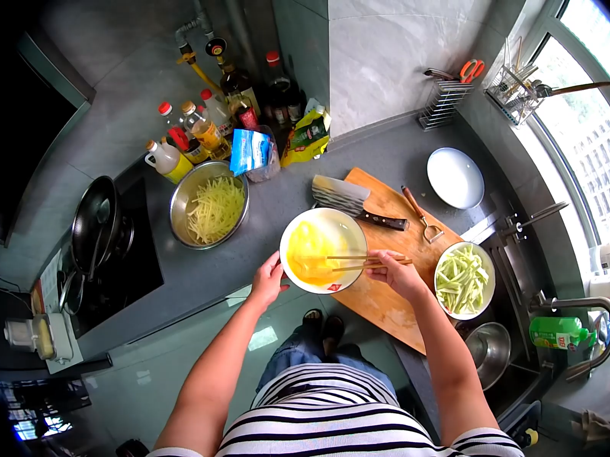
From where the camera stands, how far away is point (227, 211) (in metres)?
0.610

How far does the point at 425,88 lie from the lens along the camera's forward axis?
0.558m

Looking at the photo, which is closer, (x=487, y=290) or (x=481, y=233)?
(x=487, y=290)

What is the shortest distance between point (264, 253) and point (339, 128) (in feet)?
1.318

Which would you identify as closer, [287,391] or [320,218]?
[287,391]

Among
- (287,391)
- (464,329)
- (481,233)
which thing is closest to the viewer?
(287,391)

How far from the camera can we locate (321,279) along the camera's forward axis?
0.539 meters

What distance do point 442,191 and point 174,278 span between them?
817 mm

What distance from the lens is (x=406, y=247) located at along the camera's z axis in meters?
0.561

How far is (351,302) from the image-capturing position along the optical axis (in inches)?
21.37

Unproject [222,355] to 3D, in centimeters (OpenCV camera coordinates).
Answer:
(-14.5, 21.6, 34.3)

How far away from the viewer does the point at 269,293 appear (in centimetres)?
46.5

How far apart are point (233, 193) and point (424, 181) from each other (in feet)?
1.797

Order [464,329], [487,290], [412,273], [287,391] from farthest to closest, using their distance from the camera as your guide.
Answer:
[464,329] → [487,290] → [412,273] → [287,391]

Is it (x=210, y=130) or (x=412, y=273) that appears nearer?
(x=412, y=273)

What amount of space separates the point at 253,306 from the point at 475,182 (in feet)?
2.284

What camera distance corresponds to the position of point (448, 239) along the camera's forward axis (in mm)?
554

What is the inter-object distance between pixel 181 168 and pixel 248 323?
0.483 meters

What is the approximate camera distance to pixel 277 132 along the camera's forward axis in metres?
0.776

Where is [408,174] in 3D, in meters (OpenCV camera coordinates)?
(0.307, -0.164, 0.639)

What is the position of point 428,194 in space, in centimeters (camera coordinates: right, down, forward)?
(35.3, -10.2, 60.8)

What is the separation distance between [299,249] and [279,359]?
0.308 meters

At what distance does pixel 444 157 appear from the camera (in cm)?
57.9
